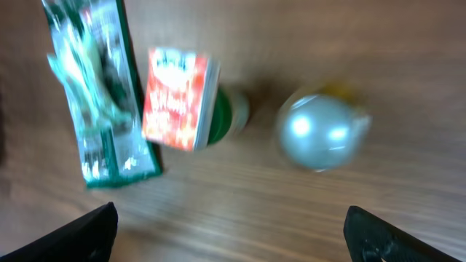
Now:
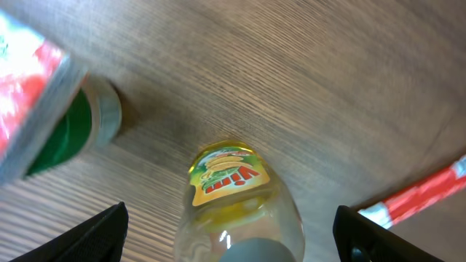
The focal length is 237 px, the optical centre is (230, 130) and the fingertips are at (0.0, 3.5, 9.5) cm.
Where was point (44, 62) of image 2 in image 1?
[200, 65]
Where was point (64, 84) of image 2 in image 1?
[211, 76]
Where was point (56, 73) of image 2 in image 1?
[206, 70]
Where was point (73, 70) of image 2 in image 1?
[214, 65]
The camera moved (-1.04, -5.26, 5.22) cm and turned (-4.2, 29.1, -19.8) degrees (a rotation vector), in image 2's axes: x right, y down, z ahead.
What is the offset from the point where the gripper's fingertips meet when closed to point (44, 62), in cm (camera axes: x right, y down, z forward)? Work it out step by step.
In image 1: (200, 65)
Lens distortion: small
Without the rotation = (200, 65) rotated by (4.2, -29.1, 19.8) degrees = (92, -1)
Disparity in y = -1 - 62 = -63 px
Pixels from centre = -1 - 130 = -131 px
Depth = (focal length × move down - pixels from centre × move ahead) / disparity = (237 × (-5.26) - (-131) × 5.22) / (-63) = (-1246.62 - (-683.82)) / (-63) = -562.8 / (-63) = 8.9 cm
Right of the camera = (x - centre x) × depth / focal length = (44 - 230) × 8.9 / 237 = -7.0 cm
Down from the camera = (y - centre y) × depth / focal length = (62 - 130) × 8.9 / 237 = -2.6 cm
Offset = (right, down, depth) - fingertips = (-7.0, -2.6, 8.9) - (0.0, 3.5, 9.5) = (-7.0, -6.1, -0.6) cm
Between the fingers? no
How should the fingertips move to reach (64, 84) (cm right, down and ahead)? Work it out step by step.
In image 1: (211, 76)
Lens distortion: small
Without the rotation = (211, 76) rotated by (4.2, -29.1, 19.8) degrees = (102, 19)
Disparity in y = 19 - 84 = -65 px
Pixels from centre = 19 - 130 = -111 px
Depth = (focal length × move down - pixels from centre × move ahead) / disparity = (237 × (-5.26) - (-111) × 5.22) / (-65) = (-1246.62 - (-579.42)) / (-65) = -667.2 / (-65) = 10.3 cm
Right of the camera = (x - centre x) × depth / focal length = (64 - 230) × 10.3 / 237 = -7.2 cm
Down from the camera = (y - centre y) × depth / focal length = (84 - 130) × 10.3 / 237 = -2.0 cm
Offset = (right, down, depth) - fingertips = (-7.2, -2.0, 10.3) - (0.0, 3.5, 9.5) = (-7.2, -5.5, 0.8) cm
Between the fingers? no
